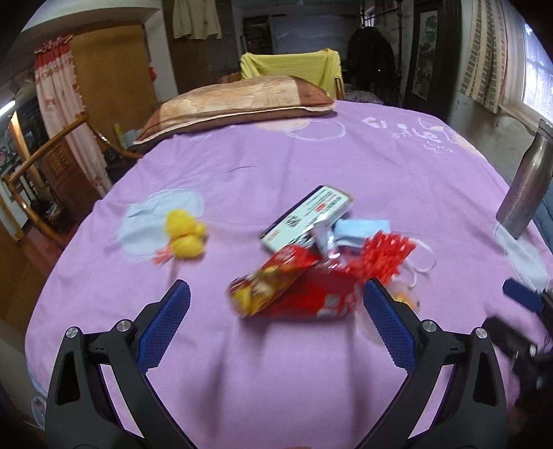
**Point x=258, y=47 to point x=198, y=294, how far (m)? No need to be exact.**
5.40

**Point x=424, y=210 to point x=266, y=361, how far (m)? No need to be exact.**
0.28

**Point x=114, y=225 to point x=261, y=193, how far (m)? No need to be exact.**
0.25

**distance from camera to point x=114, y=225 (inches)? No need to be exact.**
11

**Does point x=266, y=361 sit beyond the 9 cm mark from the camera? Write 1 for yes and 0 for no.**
1

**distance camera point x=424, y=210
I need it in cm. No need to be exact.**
25

